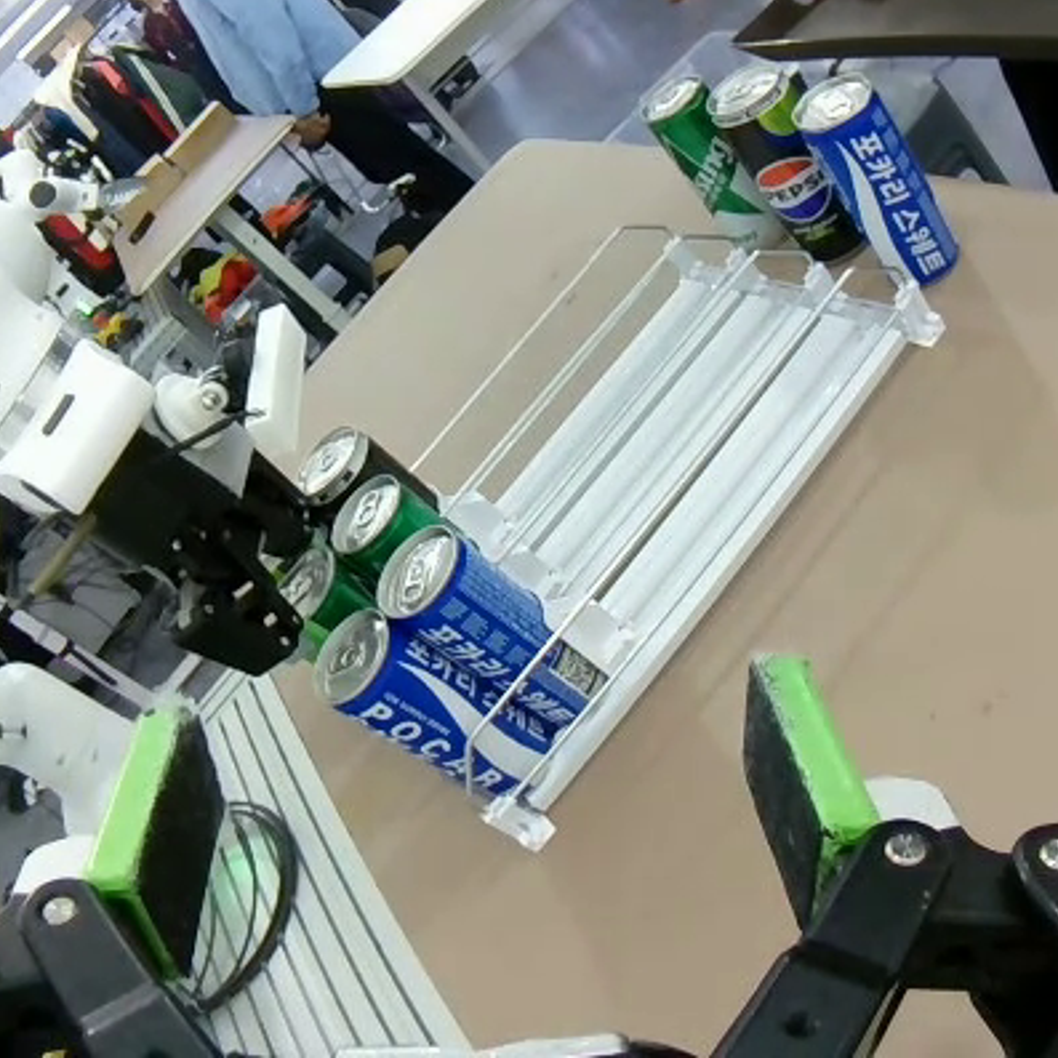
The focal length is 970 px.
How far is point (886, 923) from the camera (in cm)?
8.4
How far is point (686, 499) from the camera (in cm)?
57.8
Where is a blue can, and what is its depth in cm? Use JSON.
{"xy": [846, 123], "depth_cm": 49.8}
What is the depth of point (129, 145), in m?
3.449
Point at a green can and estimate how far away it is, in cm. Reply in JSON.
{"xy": [680, 118], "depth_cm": 62.5}
